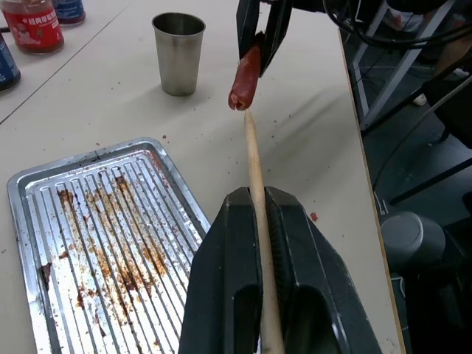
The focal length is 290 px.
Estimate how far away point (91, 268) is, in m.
0.218
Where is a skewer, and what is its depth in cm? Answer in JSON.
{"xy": [254, 155], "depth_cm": 11.1}
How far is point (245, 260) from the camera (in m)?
0.063
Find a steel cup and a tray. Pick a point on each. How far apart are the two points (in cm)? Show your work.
Steel cup: pixel (179, 52), depth ≈ 33.4 cm
Tray: pixel (44, 213), depth ≈ 23.9 cm
Gap in the image plane ≈ 20.0 cm
Depth gap = 33.4 − 23.9 = 9.5 cm
Straight-line distance = √(gap in the image plane² + depth gap²) = √(20.0² + 9.5²) = 22.1 cm
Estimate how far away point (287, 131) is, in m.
0.368
